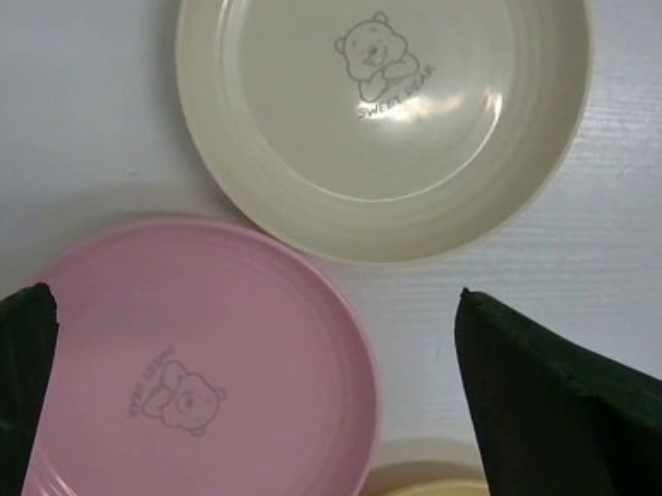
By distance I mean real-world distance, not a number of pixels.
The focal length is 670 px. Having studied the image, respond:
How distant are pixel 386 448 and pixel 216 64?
22.4cm

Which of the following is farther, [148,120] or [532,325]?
[148,120]

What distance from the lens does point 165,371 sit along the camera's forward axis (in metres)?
0.344

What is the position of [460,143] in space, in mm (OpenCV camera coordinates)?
(66, -54, 346)

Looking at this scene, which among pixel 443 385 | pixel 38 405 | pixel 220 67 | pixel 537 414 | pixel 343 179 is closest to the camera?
pixel 537 414

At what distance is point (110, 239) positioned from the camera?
322 mm

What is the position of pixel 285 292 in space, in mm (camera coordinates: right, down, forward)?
(-24, 23, 346)

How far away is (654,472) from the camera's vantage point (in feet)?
0.242

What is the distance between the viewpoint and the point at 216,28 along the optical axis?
313mm

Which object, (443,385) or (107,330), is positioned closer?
(107,330)

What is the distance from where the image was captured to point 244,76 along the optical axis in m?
0.321

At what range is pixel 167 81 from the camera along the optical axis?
32.2 cm

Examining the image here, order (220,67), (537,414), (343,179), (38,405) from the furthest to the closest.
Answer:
1. (343,179)
2. (220,67)
3. (38,405)
4. (537,414)

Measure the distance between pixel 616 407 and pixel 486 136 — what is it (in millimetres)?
278

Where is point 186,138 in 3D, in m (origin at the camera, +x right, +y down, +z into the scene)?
(-0.072, -0.055, 0.328)

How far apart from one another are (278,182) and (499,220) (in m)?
0.113

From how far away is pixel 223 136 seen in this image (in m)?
0.322

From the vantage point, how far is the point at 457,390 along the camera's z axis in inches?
14.82

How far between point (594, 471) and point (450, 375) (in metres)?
0.291

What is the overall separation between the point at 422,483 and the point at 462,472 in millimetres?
25

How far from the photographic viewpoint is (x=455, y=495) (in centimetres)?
37.5

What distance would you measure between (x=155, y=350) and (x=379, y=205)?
0.137 m

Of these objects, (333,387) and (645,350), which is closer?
(333,387)
